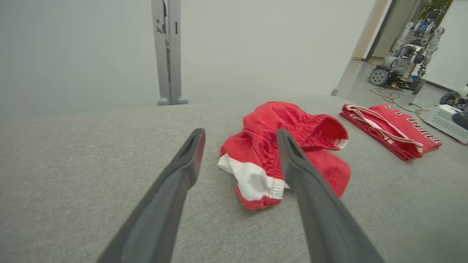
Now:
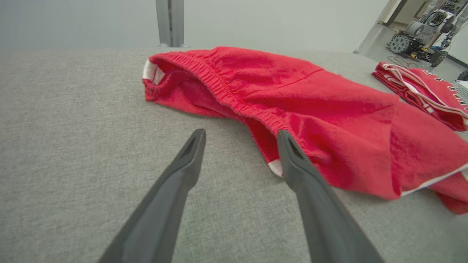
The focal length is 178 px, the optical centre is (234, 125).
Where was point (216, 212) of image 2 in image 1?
[203, 239]
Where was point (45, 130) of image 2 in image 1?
[75, 183]
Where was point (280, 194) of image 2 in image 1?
[253, 223]
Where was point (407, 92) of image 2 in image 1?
[369, 128]
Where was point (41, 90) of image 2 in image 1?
[69, 150]
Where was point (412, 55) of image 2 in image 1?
[393, 85]
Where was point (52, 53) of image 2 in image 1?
[75, 119]
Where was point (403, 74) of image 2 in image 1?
[364, 113]
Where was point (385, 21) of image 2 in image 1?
[364, 57]
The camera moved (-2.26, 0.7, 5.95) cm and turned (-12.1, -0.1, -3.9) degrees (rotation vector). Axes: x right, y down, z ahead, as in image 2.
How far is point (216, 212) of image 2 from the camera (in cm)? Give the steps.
In image 1: (203, 239)
Lens distortion: small
With the camera's turn undone = (203, 239) rotated by (12.1, 0.1, 3.9) degrees = (201, 190)
Shift in y = 190 - 212 = -22 px
Pixels from centre = 190 - 125 = 65 px
Depth = (focal length · move down - pixels from centre · move ahead) / shift = (178 · 0.7 - 65 · 5.95) / (-22) = (124.6 - 386.75) / (-22) = -262.15 / (-22) = 11.9 cm
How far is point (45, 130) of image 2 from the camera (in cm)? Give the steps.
In image 1: (75, 183)
Lens distortion: too large to triangulate
Estimated depth ≈ 14.3 cm
